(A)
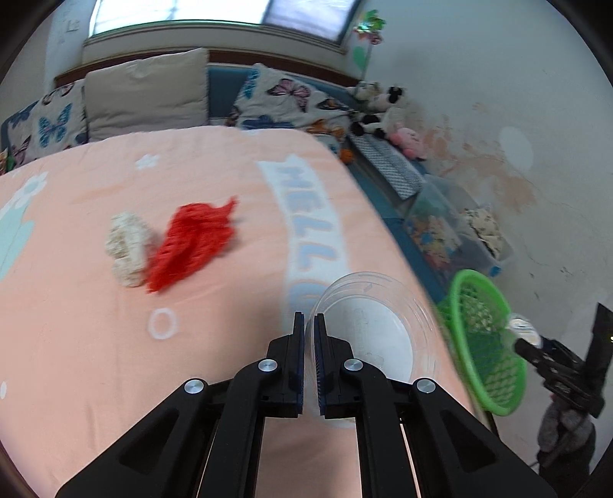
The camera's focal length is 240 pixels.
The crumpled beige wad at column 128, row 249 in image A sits 14.8 centimetres from the camera.
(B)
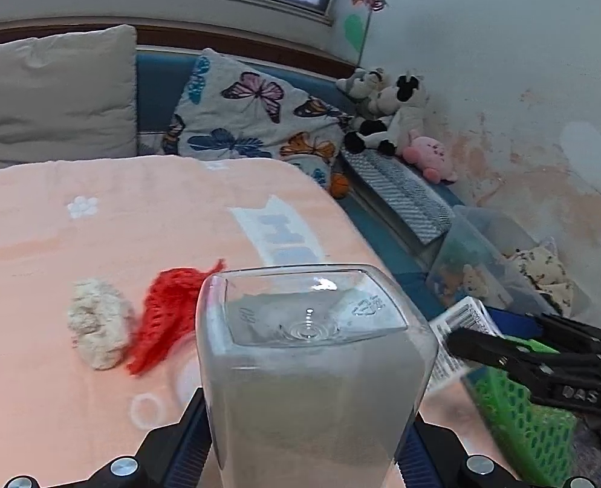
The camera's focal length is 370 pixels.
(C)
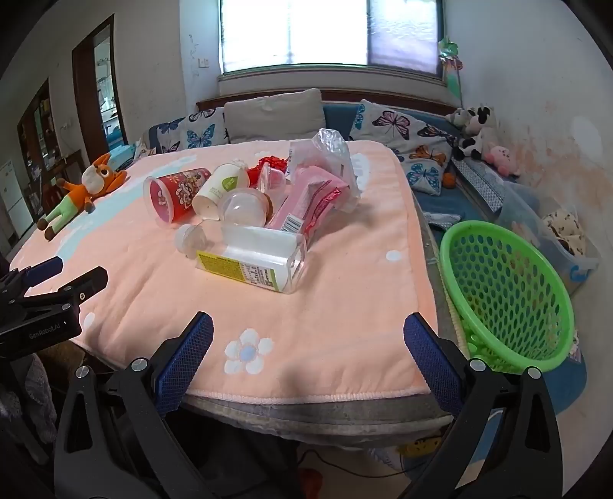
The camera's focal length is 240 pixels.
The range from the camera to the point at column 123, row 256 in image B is 33.2 centimetres.
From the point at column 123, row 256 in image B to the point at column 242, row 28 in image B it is 176.1 centimetres.
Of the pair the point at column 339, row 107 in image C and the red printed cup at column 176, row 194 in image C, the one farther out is the point at column 339, row 107 in image C.
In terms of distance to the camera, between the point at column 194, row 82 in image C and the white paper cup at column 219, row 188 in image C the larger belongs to the point at column 194, row 82 in image C.
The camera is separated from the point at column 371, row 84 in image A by 103.3 centimetres.
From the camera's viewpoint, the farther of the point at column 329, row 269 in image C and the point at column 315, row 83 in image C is the point at column 315, row 83 in image C.
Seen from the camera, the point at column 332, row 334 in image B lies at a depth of 7.7 centimetres.
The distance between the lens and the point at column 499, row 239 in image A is 65.0 centimetres.
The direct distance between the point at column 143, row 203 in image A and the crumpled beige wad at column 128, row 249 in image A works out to 11.6 centimetres.
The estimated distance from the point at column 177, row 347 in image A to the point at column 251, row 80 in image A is 110.5 centimetres.
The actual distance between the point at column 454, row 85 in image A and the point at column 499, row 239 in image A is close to 79.0 centimetres.
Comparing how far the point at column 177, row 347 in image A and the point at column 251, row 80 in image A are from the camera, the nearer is the point at column 177, row 347 in image A.
